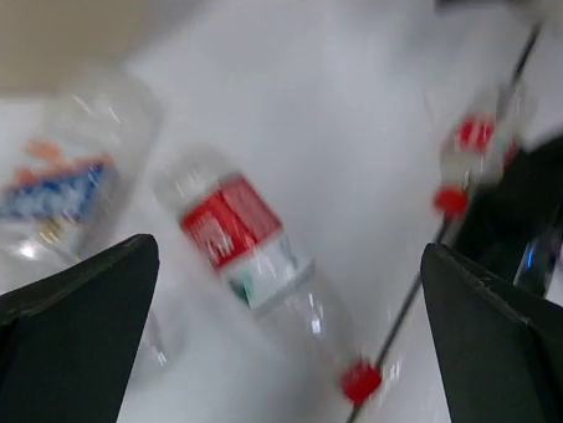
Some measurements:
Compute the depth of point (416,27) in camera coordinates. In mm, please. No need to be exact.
576 millimeters from the camera.
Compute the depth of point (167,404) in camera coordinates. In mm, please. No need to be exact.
365 millimeters from the camera.
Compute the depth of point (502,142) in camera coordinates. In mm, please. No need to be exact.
478 millimeters from the camera.
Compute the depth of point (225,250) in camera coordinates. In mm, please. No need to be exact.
362 millimeters from the camera.
